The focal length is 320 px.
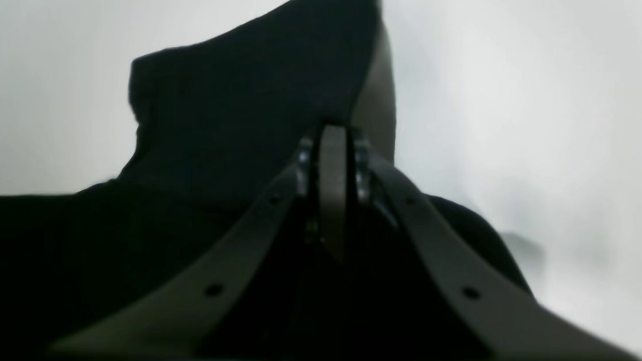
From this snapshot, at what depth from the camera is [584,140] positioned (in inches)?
5.25

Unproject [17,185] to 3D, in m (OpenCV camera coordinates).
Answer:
(-0.269, 0.005, 0.296)

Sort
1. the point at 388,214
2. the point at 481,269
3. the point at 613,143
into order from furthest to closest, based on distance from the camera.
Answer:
1. the point at 613,143
2. the point at 388,214
3. the point at 481,269

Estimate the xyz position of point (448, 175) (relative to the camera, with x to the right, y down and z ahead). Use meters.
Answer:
(0.064, -0.002, 0.155)

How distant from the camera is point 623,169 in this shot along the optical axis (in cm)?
12.7

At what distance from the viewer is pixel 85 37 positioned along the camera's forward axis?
271 mm

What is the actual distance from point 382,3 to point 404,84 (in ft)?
0.156

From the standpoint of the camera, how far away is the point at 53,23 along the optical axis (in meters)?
0.288

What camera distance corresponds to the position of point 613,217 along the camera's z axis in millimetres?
127

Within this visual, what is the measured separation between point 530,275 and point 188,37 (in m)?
0.251

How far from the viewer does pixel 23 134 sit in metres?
0.297

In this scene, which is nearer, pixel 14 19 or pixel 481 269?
pixel 481 269

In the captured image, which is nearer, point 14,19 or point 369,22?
point 369,22

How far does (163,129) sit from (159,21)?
8.7cm

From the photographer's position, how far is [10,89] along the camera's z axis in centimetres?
30.9

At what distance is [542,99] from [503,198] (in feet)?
0.163

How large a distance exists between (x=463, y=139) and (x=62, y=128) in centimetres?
31.1

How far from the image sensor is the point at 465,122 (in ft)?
0.502

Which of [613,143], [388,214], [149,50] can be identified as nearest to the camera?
[388,214]

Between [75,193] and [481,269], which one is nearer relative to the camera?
[481,269]

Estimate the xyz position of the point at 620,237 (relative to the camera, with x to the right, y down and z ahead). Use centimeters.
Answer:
(12.8, 2.4, 12.6)

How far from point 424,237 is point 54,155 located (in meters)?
0.324

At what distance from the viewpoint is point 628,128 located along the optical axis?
12.7cm
